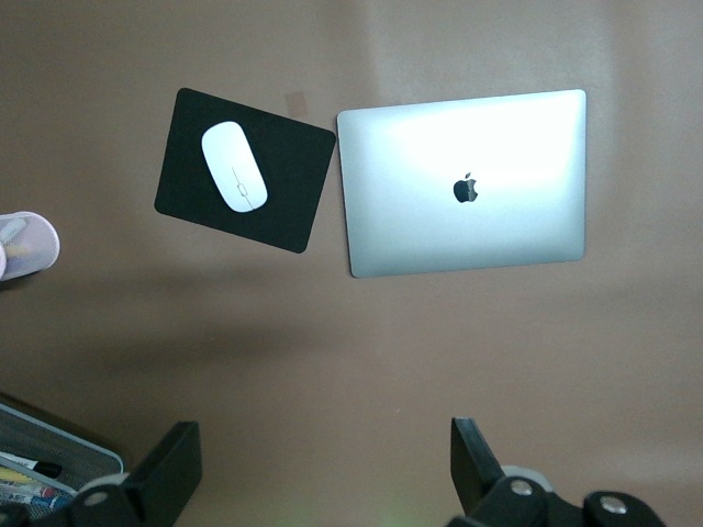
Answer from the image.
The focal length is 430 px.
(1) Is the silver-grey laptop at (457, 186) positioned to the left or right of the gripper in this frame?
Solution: right
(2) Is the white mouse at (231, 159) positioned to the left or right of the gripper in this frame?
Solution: left
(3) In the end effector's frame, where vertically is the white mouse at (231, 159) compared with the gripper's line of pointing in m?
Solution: up 0.163 meters
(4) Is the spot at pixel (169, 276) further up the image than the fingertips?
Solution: yes
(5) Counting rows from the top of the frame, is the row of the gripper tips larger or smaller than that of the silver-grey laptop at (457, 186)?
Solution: larger
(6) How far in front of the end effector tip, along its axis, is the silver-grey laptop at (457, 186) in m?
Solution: 0.384 meters
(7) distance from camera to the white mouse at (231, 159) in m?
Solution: 0.520 meters
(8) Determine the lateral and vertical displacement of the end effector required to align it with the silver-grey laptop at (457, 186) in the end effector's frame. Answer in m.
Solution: right 0.139 meters, up 0.132 meters
